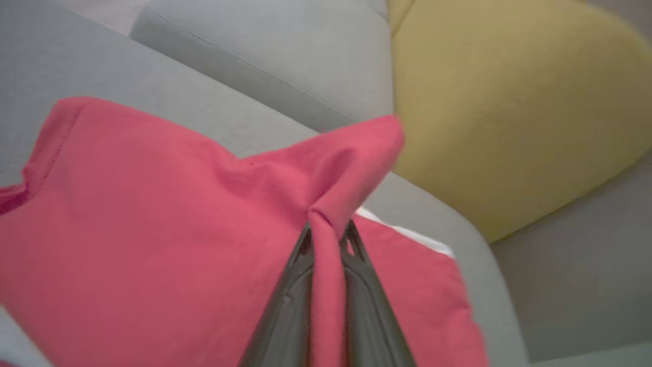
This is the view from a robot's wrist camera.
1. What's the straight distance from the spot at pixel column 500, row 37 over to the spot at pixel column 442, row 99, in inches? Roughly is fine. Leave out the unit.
5
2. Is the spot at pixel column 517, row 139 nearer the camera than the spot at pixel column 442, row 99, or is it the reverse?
spot at pixel column 517, row 139
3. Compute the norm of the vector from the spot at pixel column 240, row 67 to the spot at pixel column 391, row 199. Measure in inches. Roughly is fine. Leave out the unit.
14
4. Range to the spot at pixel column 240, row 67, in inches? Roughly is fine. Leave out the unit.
18
